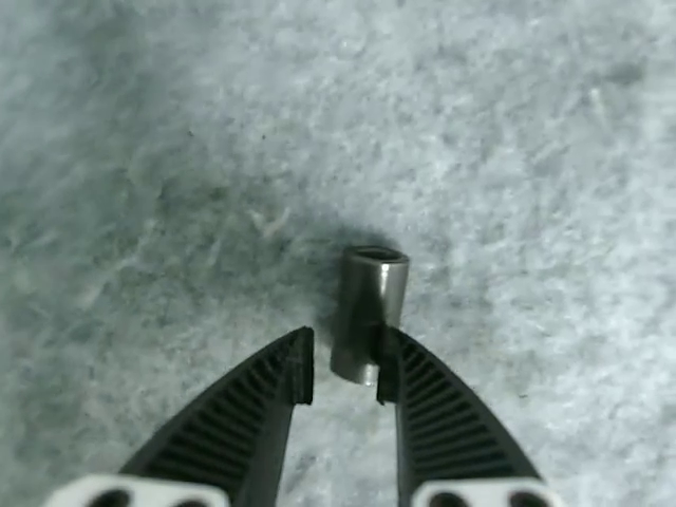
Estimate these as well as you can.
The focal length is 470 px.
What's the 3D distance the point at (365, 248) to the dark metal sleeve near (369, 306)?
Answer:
Estimated: 20 mm.
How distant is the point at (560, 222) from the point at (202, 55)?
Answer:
That's roughly 108 mm.
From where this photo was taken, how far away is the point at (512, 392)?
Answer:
It's 140 mm away.
